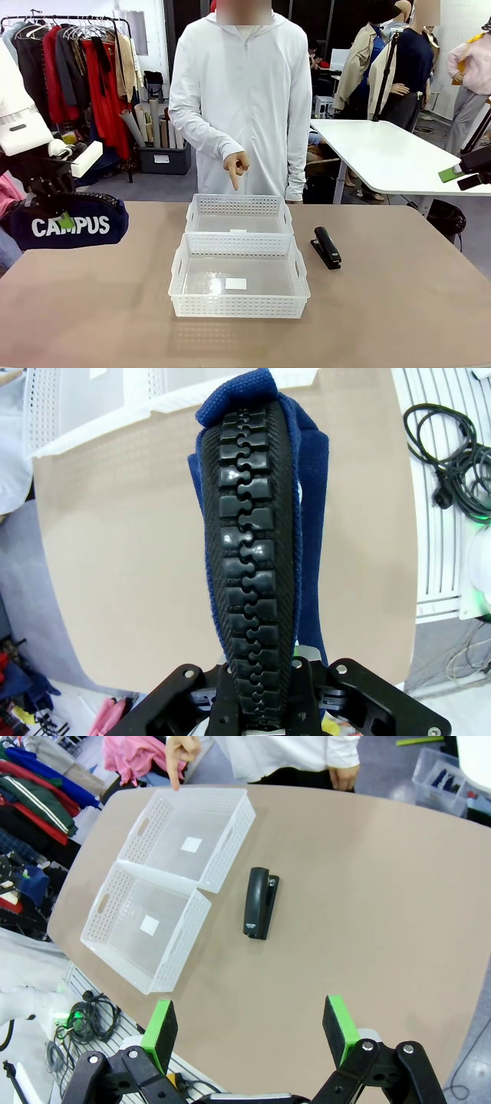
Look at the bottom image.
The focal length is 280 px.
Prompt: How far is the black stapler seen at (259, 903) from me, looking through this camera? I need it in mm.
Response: approximately 447 mm

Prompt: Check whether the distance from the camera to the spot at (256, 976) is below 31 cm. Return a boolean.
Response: false

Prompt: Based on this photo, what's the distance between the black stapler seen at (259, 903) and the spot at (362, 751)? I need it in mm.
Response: approximately 1809 mm

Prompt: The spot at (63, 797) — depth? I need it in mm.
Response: approximately 1540 mm

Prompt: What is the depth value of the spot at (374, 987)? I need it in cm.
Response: approximately 37.5 cm

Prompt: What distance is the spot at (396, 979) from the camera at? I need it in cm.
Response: approximately 36.4 cm

